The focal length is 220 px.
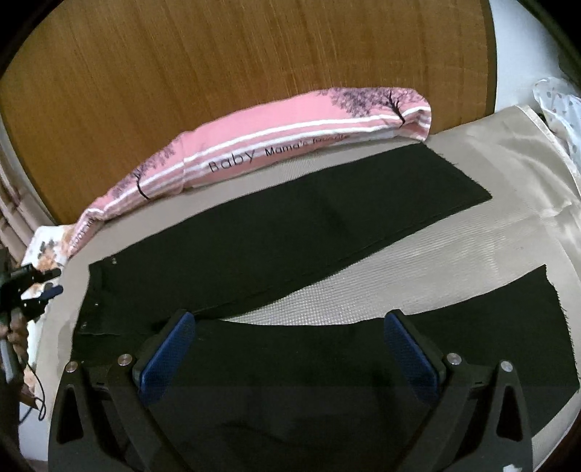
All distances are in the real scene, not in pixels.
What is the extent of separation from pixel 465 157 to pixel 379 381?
1.439 feet

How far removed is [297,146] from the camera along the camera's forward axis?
393 mm

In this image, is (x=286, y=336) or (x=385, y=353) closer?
(x=385, y=353)

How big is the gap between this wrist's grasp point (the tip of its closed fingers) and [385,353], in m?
0.11

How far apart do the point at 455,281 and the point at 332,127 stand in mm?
330

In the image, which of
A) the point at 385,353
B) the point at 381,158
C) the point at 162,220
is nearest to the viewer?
the point at 385,353

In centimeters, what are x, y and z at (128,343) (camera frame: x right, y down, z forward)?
(-21.8, 13.1, 22.8)

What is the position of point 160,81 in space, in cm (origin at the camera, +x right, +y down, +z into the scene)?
(-32.6, -42.4, 38.8)

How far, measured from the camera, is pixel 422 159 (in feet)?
1.10

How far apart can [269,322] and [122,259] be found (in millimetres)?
345

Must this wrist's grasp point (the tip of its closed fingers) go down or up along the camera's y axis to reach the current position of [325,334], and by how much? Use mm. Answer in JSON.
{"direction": "down", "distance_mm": 45}

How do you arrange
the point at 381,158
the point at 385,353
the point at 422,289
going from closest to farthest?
the point at 385,353 → the point at 422,289 → the point at 381,158

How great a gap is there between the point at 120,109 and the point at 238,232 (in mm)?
560

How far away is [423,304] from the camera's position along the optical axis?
0.19 m

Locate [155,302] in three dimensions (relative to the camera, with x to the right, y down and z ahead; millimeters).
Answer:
(-187, 78, 272)

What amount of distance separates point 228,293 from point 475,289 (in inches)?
11.20

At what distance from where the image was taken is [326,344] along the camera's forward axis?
0.19 m

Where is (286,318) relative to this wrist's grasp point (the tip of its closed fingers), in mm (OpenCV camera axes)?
(-3, 37, 95)

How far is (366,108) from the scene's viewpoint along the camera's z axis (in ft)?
1.20

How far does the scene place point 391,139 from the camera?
15.43 inches

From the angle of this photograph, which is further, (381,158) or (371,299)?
(381,158)

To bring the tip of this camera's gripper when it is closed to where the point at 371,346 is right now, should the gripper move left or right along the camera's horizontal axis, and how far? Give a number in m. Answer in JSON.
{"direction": "right", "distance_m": 0.072}

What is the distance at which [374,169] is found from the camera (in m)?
0.34

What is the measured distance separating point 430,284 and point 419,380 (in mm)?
165

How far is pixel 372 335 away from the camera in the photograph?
18.4cm

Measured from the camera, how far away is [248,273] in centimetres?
27.0

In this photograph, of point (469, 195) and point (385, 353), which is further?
point (469, 195)
